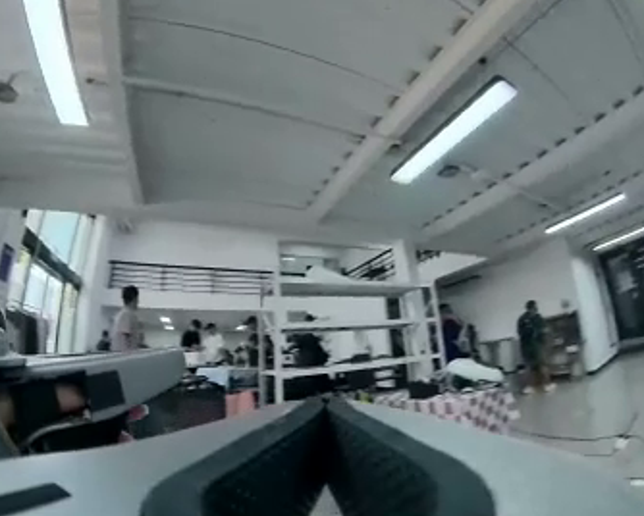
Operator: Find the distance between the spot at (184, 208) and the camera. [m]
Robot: 2.98
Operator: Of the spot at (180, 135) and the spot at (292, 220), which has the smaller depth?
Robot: spot at (180, 135)
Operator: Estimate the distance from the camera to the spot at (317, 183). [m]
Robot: 3.10
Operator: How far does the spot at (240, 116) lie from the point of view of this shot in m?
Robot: 2.09
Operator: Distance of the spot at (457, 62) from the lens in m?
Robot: 1.54
